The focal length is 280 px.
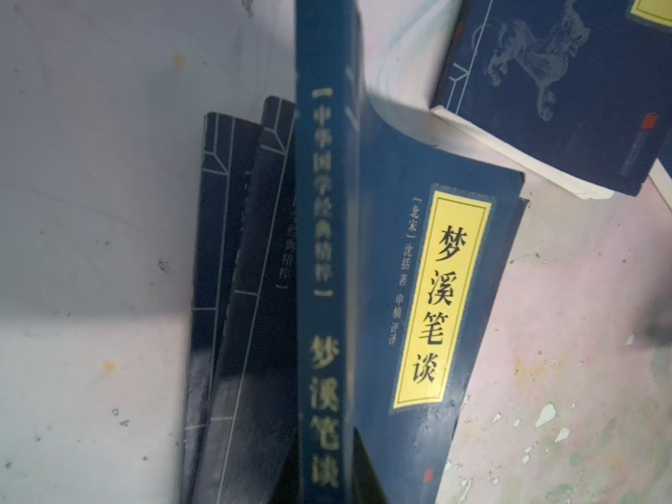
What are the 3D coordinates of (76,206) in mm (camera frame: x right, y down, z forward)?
(-95, -16, 100)

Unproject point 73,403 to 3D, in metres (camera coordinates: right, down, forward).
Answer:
(-0.109, 0.059, 0.109)

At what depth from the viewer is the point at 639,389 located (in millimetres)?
263

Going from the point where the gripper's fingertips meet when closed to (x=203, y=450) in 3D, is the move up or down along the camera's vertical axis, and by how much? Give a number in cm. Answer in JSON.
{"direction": "down", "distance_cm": 2.3}

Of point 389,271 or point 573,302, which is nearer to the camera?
point 389,271

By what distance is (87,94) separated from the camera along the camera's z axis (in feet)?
0.32

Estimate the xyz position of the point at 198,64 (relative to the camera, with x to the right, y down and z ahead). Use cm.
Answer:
(-5.2, -6.5, 10.7)

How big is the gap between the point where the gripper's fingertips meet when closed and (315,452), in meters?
0.04

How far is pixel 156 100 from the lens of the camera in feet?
0.34

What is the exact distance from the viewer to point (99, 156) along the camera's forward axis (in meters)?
0.10

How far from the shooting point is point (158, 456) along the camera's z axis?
0.12 m

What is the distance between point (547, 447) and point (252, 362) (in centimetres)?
26.5

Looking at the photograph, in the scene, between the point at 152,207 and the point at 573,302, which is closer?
the point at 152,207

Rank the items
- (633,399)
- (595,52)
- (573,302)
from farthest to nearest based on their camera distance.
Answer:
(633,399) > (573,302) > (595,52)

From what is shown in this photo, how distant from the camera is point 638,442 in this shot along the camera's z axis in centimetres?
28.4

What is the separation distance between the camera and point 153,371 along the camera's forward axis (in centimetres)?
11.8

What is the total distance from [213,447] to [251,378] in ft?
0.11

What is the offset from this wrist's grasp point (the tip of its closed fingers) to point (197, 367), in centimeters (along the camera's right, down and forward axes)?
(-5.6, -0.9, 2.6)

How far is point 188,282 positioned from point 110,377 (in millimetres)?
50

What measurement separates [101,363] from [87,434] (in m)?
0.03

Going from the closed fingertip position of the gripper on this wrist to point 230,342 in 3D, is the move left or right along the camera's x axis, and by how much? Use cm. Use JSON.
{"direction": "left", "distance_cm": 3.7}

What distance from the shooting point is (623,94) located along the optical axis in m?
0.16

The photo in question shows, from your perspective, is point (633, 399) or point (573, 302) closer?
point (573, 302)

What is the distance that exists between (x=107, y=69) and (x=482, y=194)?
15.4 centimetres

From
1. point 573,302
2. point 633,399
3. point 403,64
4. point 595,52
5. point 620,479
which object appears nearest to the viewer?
point 403,64

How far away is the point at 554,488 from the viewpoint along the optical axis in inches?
9.69

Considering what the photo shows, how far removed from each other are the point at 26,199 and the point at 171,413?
0.10m
